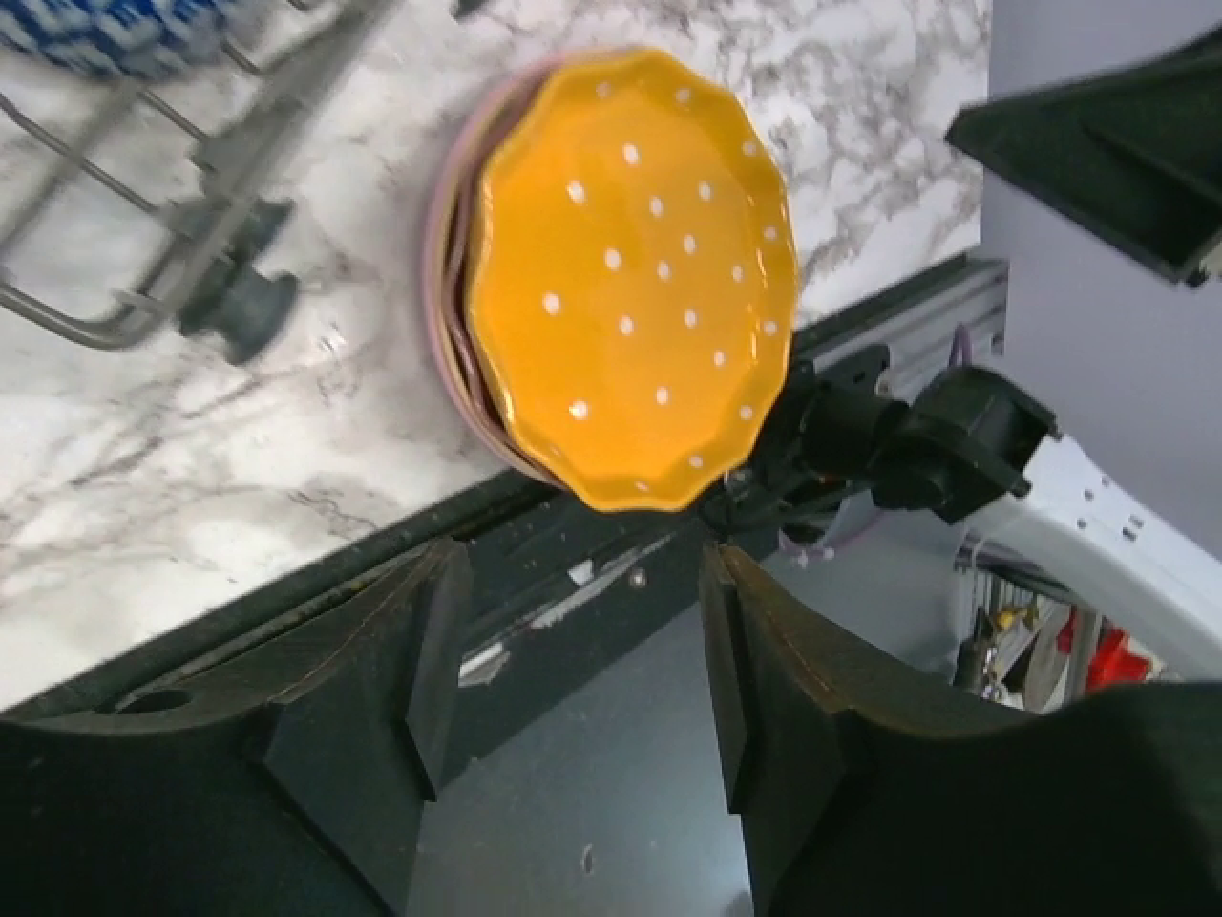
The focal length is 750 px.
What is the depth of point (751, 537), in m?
0.527
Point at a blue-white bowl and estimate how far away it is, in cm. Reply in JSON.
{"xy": [149, 39], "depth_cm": 20.6}
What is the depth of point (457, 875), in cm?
41.2
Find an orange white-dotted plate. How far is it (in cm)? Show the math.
Pixel: (634, 276)
Edge pixels: (632, 50), (632, 507)
Span in pixels = 507 - 50 = 457 px
Physical span ~ 18.9 cm
Depth = focal length * physical span / span in pixels = 750 * 18.9 / 457 = 31.0 cm
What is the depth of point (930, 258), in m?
0.612
